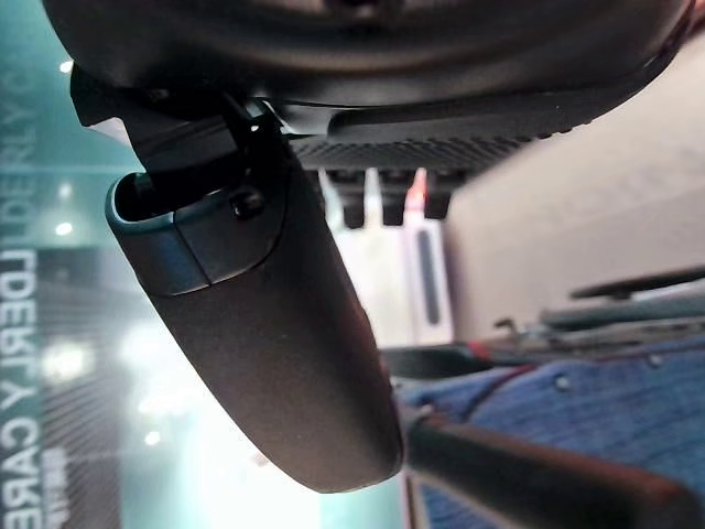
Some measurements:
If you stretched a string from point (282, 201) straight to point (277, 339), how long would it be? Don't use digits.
Three centimetres
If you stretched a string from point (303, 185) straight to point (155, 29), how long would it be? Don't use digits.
Three centimetres
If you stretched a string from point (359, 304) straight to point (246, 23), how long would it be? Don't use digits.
Six centimetres
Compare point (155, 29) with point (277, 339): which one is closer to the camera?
Point (155, 29)
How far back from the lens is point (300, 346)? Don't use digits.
Seven centimetres
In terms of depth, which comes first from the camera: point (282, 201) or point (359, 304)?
Point (282, 201)
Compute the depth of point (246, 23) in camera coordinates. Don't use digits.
Four centimetres
